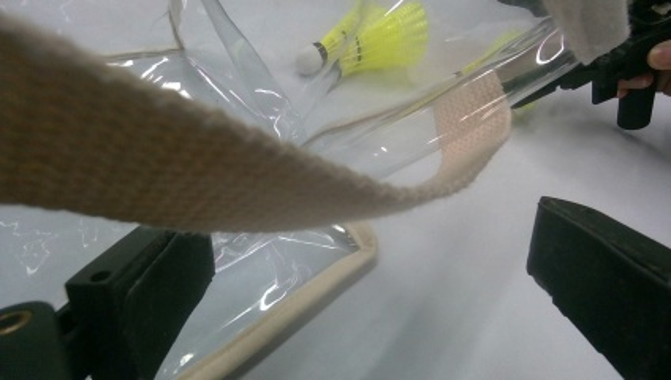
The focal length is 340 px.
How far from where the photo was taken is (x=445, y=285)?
177 millimetres

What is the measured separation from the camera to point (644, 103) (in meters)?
0.289

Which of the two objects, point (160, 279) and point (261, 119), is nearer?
point (160, 279)

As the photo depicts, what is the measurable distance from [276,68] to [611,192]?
0.281 meters

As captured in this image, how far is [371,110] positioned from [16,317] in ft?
0.814

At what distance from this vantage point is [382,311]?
0.161m

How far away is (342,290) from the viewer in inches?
6.47

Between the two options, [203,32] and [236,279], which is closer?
[236,279]

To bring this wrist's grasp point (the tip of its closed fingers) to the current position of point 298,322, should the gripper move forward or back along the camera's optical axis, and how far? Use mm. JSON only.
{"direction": "forward", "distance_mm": 36}

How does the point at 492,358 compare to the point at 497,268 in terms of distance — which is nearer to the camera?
the point at 492,358

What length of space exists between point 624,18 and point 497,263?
0.465ft

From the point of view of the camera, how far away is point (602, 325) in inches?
2.70

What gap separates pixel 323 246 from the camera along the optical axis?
0.175m

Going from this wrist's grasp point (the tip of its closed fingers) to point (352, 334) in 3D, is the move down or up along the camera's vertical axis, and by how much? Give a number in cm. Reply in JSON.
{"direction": "down", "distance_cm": 5.6}

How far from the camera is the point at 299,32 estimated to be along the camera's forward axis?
34.3 cm

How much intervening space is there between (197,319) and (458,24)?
0.451 m

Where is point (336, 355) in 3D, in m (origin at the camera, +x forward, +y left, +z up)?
(0.145, 0.000, -0.070)

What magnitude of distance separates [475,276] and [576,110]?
25.4 cm

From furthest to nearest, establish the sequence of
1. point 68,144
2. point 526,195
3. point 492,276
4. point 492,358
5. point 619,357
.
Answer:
1. point 526,195
2. point 492,276
3. point 492,358
4. point 619,357
5. point 68,144

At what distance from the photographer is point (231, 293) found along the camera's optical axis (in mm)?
152

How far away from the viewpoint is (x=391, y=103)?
287mm

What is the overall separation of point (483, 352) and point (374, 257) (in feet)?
0.217

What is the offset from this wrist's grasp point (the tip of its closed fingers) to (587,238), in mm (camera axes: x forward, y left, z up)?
(-44, -42, -2)

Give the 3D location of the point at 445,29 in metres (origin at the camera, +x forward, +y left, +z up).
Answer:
(0.419, -0.134, 0.198)

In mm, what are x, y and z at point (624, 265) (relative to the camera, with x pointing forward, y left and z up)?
(62, -53, -14)

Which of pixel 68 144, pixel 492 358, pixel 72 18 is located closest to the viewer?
pixel 68 144

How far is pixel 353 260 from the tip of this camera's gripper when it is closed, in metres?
0.059
